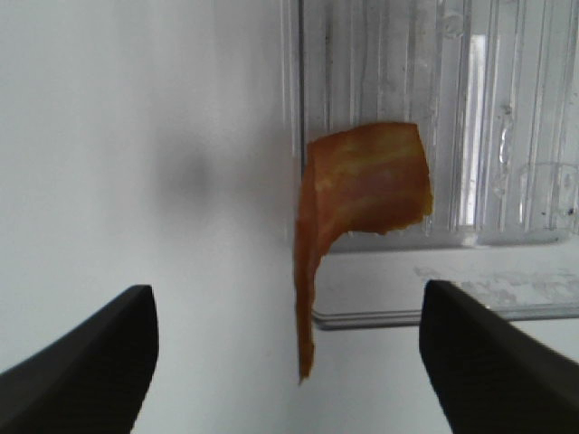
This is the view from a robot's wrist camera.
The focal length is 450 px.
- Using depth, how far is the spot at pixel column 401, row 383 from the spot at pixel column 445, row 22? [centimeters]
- about 16.1 cm
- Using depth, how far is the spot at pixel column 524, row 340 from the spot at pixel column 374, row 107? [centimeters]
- about 11.6 cm
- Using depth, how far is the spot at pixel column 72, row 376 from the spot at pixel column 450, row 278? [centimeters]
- about 16.7 cm
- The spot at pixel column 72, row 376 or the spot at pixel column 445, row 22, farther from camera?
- the spot at pixel column 445, row 22
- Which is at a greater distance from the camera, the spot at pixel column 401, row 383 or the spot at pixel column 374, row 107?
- the spot at pixel column 401, row 383
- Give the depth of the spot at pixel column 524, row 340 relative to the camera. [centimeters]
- about 8.7 cm
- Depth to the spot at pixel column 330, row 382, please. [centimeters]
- about 20.8 cm
